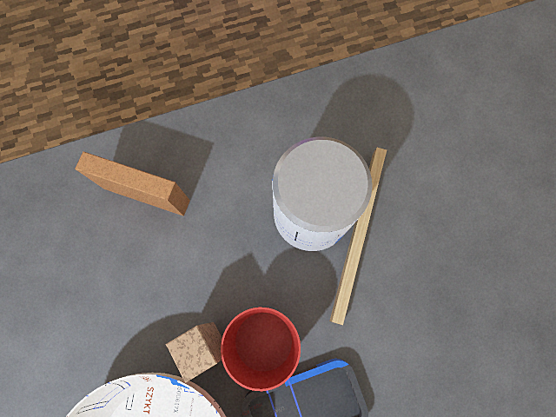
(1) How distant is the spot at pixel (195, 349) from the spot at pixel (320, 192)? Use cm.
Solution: around 14.6 centimetres
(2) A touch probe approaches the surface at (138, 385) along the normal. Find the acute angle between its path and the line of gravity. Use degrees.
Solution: around 66 degrees
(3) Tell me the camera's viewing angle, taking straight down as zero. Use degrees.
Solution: around 13 degrees
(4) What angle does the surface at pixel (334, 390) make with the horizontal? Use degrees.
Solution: around 0 degrees
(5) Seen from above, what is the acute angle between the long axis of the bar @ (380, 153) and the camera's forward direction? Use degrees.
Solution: around 17 degrees
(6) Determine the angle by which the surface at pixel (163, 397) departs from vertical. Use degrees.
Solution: around 90 degrees
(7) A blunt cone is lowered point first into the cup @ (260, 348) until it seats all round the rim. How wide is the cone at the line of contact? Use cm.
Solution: around 5.7 centimetres
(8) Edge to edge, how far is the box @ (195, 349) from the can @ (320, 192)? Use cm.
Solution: around 10.1 centimetres
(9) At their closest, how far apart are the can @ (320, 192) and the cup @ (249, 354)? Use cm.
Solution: around 6.1 centimetres
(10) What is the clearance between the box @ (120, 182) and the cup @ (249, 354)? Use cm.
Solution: around 11.2 centimetres
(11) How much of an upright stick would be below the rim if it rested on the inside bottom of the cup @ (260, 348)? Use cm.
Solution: around 6.8 centimetres
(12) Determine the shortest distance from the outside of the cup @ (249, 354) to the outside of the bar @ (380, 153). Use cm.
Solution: around 3.6 centimetres
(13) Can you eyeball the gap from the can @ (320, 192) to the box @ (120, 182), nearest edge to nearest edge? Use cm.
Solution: around 8.4 centimetres
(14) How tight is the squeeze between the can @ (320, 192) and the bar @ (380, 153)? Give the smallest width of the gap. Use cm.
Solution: around 0.6 centimetres
